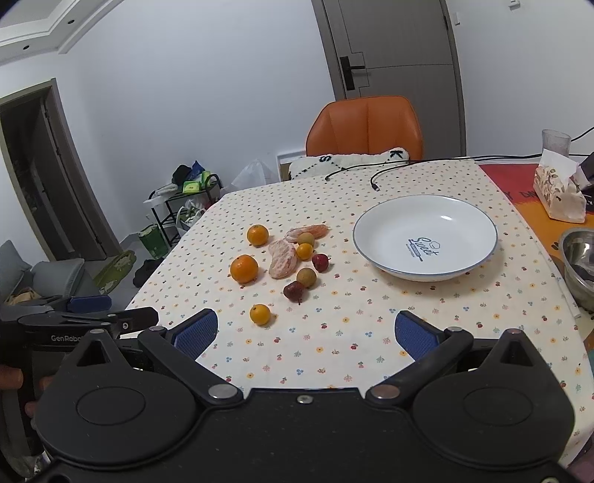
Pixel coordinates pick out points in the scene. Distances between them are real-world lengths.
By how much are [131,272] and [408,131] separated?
233.3cm

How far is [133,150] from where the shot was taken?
2015mm

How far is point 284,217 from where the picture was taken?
565 millimetres

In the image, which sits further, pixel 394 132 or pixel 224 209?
pixel 394 132

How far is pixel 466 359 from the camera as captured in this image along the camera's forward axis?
0.075 meters

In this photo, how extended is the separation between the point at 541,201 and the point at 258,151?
6.037 ft

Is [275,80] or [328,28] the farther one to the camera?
[275,80]

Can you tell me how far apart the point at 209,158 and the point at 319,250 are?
1.878m

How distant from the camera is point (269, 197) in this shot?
26.77 inches

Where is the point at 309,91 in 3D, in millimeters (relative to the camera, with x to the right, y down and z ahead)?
(28, -1025, 1649)

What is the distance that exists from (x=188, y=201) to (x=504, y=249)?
206.9cm

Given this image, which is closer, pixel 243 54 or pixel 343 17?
pixel 343 17

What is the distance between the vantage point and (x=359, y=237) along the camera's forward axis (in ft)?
1.257

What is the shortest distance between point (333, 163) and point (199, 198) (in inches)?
53.40

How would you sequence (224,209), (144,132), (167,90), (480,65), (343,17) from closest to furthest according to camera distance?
(224,209), (480,65), (343,17), (167,90), (144,132)

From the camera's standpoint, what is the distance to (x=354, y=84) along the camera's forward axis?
62.05 inches

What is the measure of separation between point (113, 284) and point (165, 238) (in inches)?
25.80

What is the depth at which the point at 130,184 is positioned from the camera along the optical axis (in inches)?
87.53

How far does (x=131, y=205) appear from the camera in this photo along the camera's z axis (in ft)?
7.726

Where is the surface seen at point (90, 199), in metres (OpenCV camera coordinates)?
(-2.147, -0.456, 2.121)

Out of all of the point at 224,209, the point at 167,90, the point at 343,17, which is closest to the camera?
the point at 224,209

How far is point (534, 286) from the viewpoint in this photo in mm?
257

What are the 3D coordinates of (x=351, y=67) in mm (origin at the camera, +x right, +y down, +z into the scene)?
(293, -1148, 1507)
